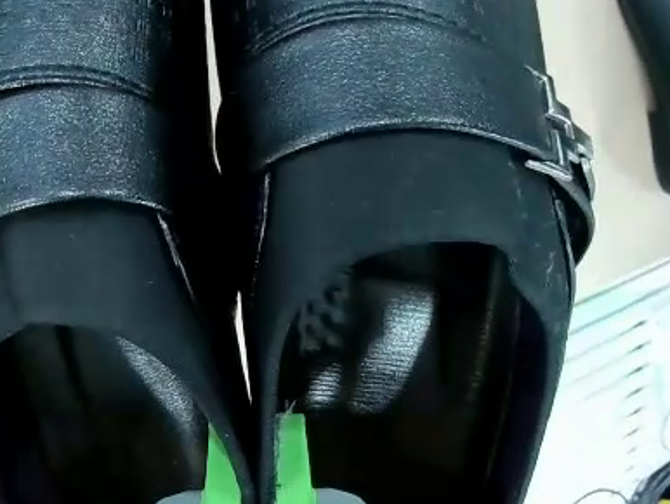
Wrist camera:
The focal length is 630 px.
The range from the camera to pixel (344, 44) is 10.4 centimetres.
Seen from the camera, pixel (99, 181) lies at a depth of 9.5 centimetres.
The estimated depth of pixel (103, 270) from the camera is 9.3 centimetres.
The straight-line distance between pixel (99, 181) and pixel (514, 468) is 10.0 centimetres.
The camera's distance to pixel (514, 468) comes out to 12.6 centimetres.
The scene depth at pixel (89, 414) is 13.2 centimetres.
